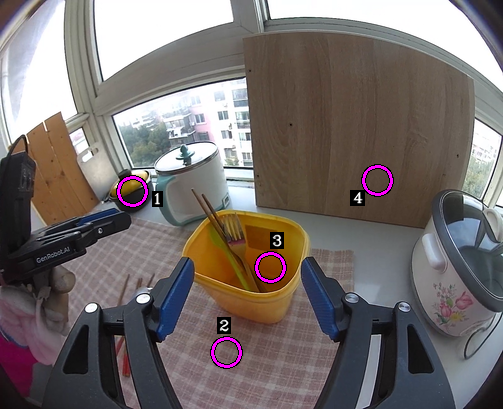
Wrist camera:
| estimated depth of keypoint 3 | 31.6 centimetres. |
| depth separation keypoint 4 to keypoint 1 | 16.7 centimetres. |
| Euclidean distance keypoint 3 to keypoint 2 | 16.0 centimetres. |
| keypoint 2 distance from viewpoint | 23.4 centimetres. |
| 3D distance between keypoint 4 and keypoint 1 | 64.9 centimetres. |
